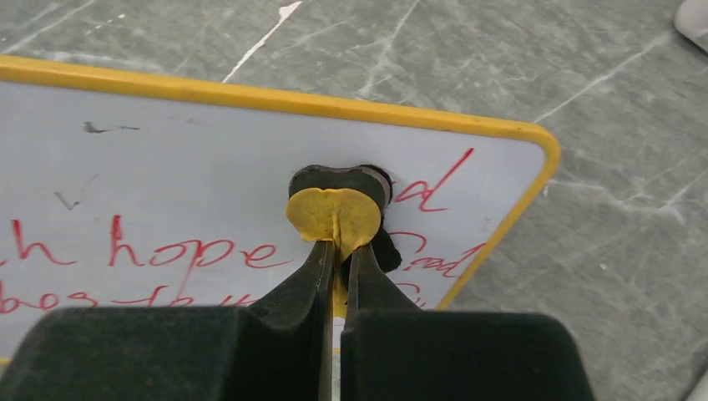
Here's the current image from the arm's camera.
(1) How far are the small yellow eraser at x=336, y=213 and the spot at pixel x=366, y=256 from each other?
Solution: roughly 2.4 centimetres
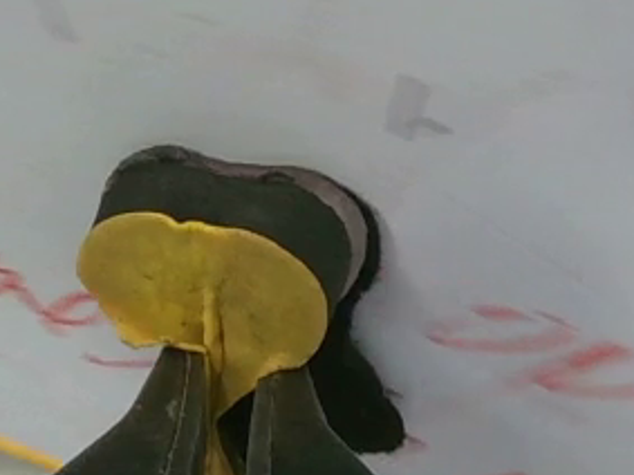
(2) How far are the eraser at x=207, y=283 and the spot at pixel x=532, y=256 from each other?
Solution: roughly 4.6 centimetres
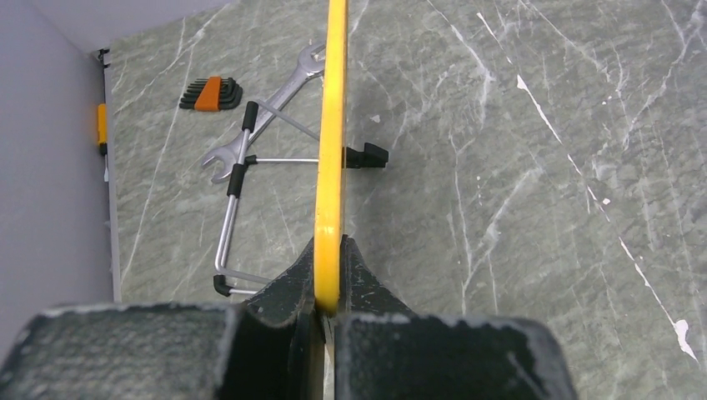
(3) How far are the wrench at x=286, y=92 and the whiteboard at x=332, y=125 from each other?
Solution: roughly 38.2 centimetres
